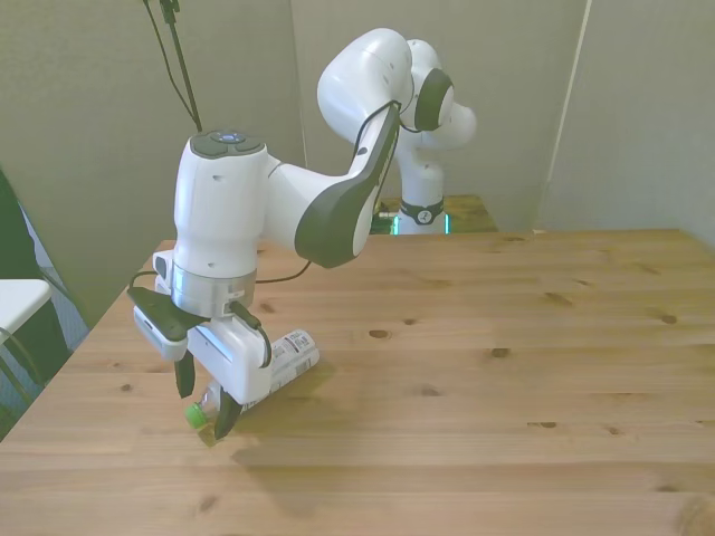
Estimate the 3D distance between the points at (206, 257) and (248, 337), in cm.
9.0
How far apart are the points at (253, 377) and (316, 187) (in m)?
0.210
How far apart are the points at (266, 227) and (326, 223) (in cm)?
7.6
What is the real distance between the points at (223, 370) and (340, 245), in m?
0.179
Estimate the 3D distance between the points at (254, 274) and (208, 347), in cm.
9.6
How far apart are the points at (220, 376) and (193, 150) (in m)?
0.233
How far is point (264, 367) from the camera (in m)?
0.454
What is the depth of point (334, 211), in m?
0.451
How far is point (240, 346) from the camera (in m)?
0.431
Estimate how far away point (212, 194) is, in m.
0.396
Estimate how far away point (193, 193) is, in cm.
39.9
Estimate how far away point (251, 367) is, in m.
0.441
